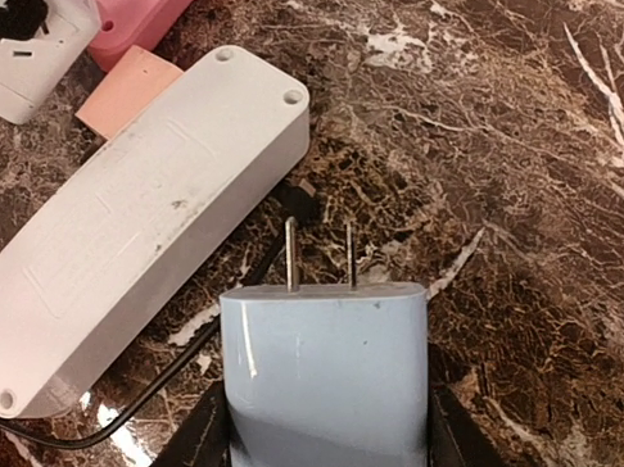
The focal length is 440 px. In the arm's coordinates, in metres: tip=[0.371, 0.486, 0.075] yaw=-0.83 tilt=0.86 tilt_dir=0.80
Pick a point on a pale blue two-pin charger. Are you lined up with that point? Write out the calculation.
Pale blue two-pin charger: at (324, 372)
Where the gripper would land, going straight down: (331, 405)
Offset right in the picture ≈ 0.001 m
Offset up in the picture ≈ 0.009 m
Picture right, in the arm's axes = (cos(yaw), sin(yaw)) = (cos(-0.83), sin(-0.83)) = (0.675, -0.738)
Picture up, in the arm's axes = (-sin(yaw), cos(yaw)) = (0.738, 0.675)
Move = offset right × picture right + offset up × picture up = 0.001 × (0.675, -0.738) + 0.009 × (0.738, 0.675) = (0.007, 0.005) m
New position = tip + move = (0.371, 0.486) + (0.007, 0.005) = (0.378, 0.491) m
Length of the move = √(0.007² + 0.005²) = 0.009 m
Lined up (within 0.02 m)? 0.009 < 0.02, so yes
